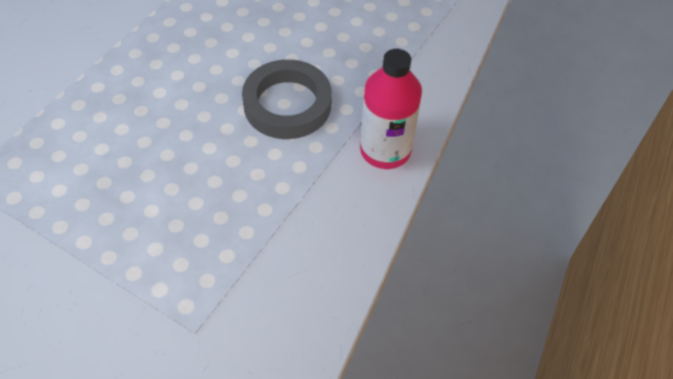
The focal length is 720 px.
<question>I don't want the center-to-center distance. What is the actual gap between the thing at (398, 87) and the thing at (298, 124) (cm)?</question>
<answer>5</answer>
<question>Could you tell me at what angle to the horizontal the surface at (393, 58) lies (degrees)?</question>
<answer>0</answer>
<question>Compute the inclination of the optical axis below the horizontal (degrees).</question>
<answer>56</answer>
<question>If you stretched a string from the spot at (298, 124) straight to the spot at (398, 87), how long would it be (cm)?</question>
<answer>15</answer>
